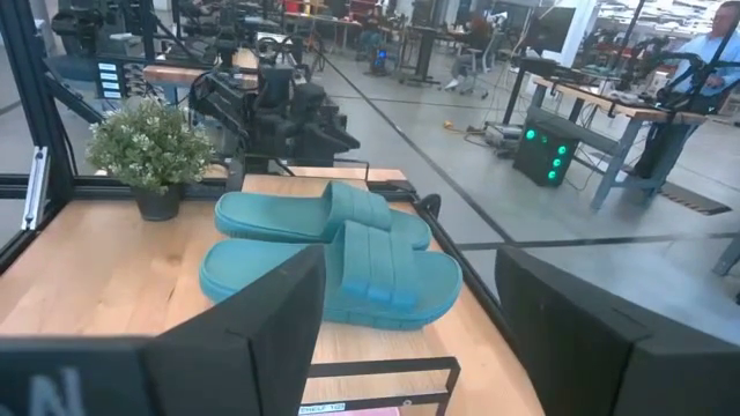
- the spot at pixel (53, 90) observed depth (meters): 0.63
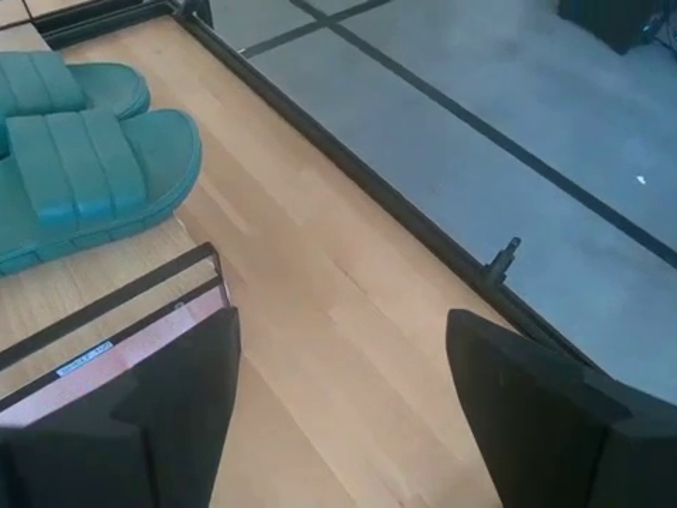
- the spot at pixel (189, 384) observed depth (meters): 0.07
